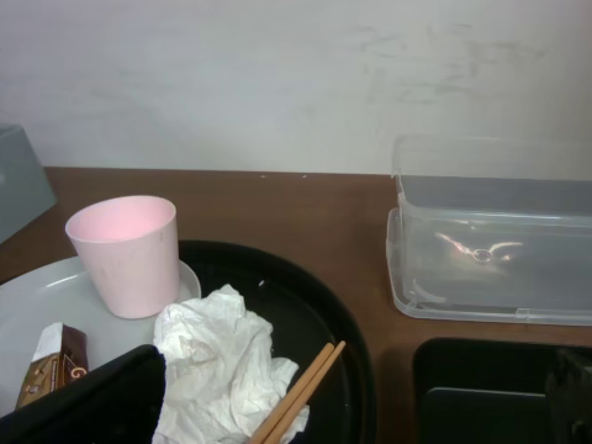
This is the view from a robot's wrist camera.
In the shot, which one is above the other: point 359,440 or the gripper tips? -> The gripper tips.
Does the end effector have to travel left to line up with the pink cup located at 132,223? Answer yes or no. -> Yes.
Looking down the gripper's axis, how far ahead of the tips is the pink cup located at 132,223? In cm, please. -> 23.7
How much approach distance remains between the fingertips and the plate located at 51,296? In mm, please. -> 219
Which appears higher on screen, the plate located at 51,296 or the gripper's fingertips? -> The plate located at 51,296.
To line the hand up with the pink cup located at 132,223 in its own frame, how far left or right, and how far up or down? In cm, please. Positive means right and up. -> [-19.1, -7.4]
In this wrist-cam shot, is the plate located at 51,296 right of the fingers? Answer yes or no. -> No.
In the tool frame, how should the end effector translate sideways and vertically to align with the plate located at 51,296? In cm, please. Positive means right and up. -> [-27.0, -13.7]
